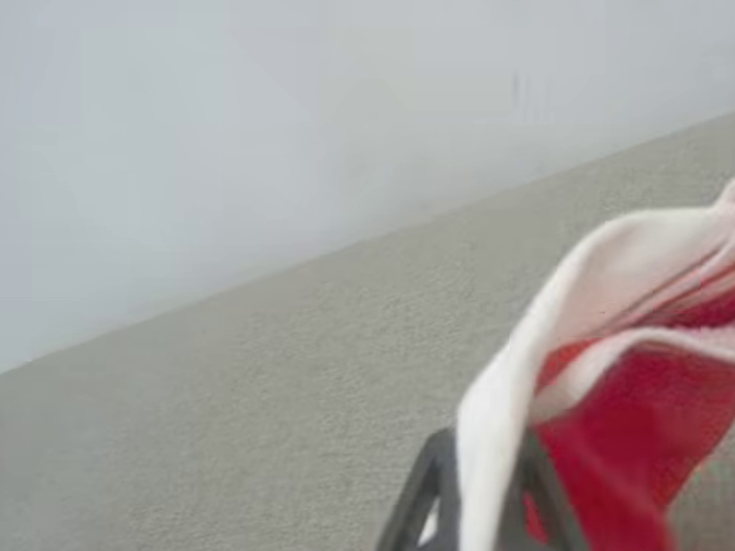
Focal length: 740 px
| estimated depth of the spot at (247,3) | 21.2 inches |
| estimated depth of the spot at (447,176) | 22.8 inches |
| estimated depth of the spot at (96,497) | 15.1 inches |
| estimated depth of the spot at (33,12) | 23.3 inches |
| estimated depth of the spot at (17,288) | 31.6 inches |
| estimated depth of the spot at (21,335) | 33.4 inches |
| sensor-to-spot at (351,160) distance | 23.4 inches |
| the spot at (447,176) → the spot at (21,335) length | 20.4 inches |
